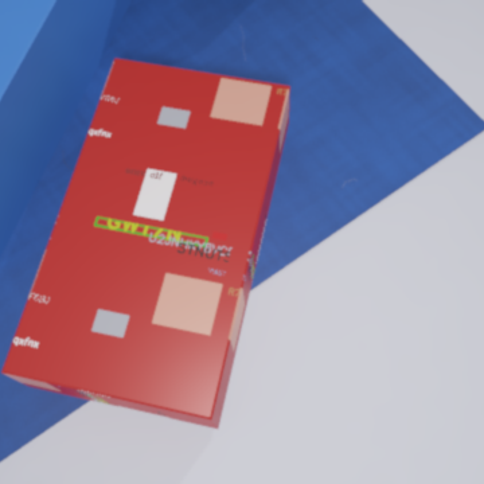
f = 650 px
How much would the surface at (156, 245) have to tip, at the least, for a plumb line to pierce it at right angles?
0°
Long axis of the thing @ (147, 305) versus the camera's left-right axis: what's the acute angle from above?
77°
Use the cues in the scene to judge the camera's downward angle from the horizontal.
68°
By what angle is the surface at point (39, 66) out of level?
90°
